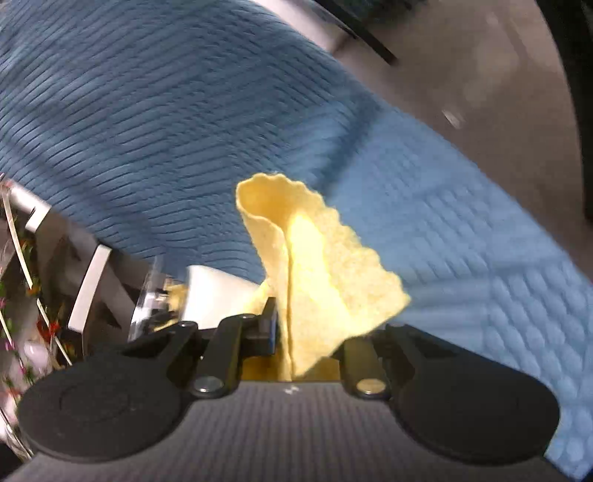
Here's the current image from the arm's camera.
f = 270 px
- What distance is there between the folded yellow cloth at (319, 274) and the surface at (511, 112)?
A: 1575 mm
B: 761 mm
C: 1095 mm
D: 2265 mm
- B
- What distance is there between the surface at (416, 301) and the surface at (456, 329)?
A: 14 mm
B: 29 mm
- B
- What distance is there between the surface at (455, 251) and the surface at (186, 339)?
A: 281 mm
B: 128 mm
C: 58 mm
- B
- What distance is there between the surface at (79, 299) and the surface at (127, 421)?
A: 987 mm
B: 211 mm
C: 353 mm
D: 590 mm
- D
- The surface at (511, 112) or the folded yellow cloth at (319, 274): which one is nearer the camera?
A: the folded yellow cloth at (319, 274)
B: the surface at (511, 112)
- A
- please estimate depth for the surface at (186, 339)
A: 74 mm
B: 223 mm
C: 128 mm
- A
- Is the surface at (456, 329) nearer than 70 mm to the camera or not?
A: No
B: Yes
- A
